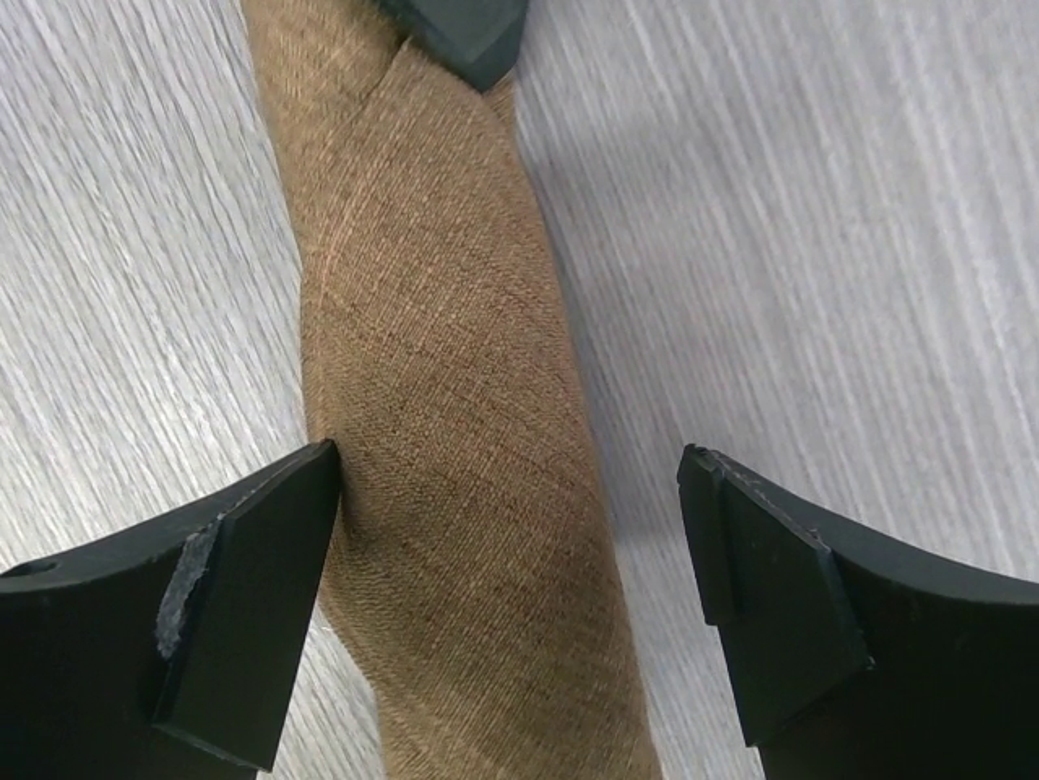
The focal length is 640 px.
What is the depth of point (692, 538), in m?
0.152
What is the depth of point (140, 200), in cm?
16.0
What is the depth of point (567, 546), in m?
0.138
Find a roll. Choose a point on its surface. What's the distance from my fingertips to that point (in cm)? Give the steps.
Where the fingertips would meet: at (510, 466), depth ~ 14.9 cm
Roll: at (508, 462), depth ~ 13.5 cm
Forward = object depth - fingertip depth = 13.5 - 14.9 = -1.4 cm
Right of the fingertips ~ 0.0 cm
Down from the fingertips ~ -0.3 cm
Straight-line distance = sqrt(forward**2 + right**2 + down**2) = sqrt((-1.4)**2 + 0.0**2 + (-0.3)**2) = 1.4 cm
